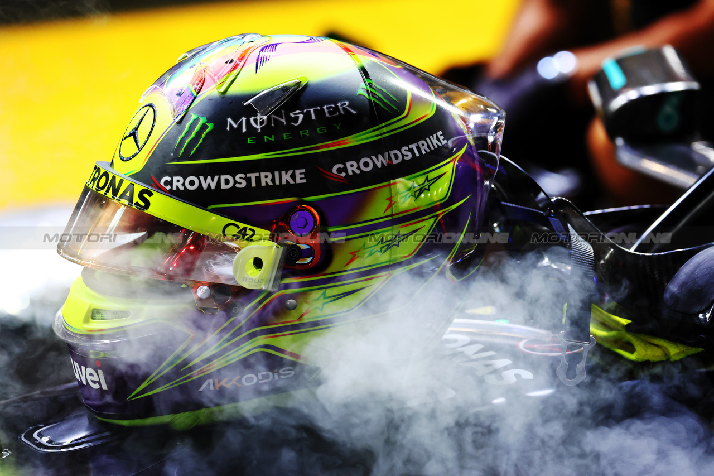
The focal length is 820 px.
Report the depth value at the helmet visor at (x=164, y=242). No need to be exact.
About 0.57 m

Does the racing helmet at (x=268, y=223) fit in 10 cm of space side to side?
No

